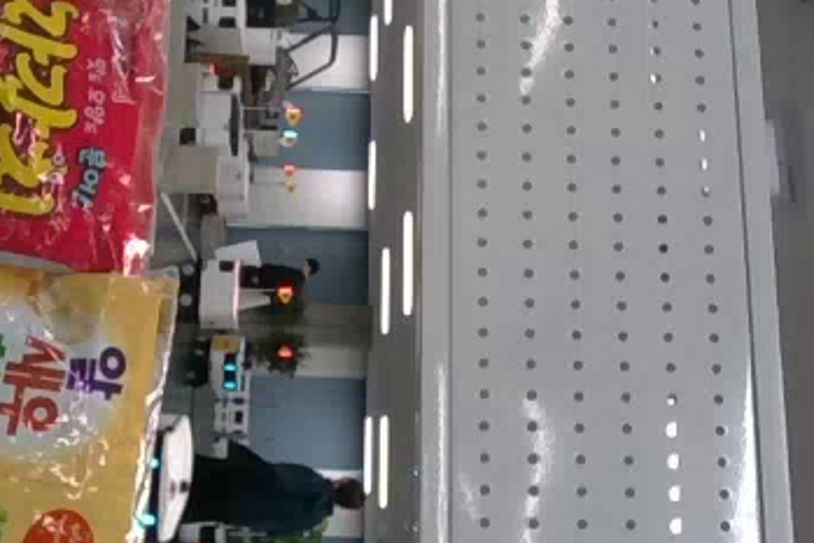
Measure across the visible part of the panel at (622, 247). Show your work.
Actual size ≈ 18.7 cm
Endpoints: (425, 250), (773, 246)
Apparent size = √((773 - 425)² + (250 - 246)²) = 348 px
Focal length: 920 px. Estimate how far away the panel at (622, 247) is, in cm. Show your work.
Distance = focal length × actual size / apparent size = 920 × 18.7 / 348 = 49.4 cm
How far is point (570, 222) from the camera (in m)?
0.491
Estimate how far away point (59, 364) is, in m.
0.431
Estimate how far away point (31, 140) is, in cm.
44.1
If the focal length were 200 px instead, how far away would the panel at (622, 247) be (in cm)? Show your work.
Distance = focal length × actual size / apparent size = 200 × 18.7 / 348 = 10.7 cm
